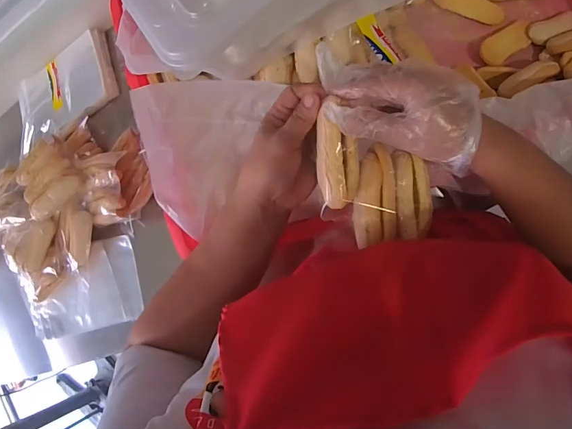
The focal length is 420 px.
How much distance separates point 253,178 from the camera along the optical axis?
35.7cm

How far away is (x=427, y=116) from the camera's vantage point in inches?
11.35

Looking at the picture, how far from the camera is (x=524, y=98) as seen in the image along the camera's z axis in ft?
1.124

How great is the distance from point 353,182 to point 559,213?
0.578 ft

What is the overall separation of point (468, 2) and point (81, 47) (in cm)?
58.4

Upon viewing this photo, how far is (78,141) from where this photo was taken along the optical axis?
0.584 metres

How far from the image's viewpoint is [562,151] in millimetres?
340

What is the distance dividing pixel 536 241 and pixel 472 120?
4.48 inches

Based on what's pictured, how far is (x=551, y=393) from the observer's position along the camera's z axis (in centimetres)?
17.4

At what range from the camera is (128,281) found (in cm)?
59.7

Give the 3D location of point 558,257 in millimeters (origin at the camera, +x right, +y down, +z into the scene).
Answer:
(221, 39, 288)

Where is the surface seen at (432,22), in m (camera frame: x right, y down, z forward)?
(0.189, -0.241, 0.473)

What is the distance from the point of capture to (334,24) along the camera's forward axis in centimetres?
44.6

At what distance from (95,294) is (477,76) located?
0.621 metres

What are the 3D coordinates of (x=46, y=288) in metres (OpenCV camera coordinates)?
(-0.382, 0.124, 0.589)

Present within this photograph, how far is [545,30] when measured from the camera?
41.9 cm
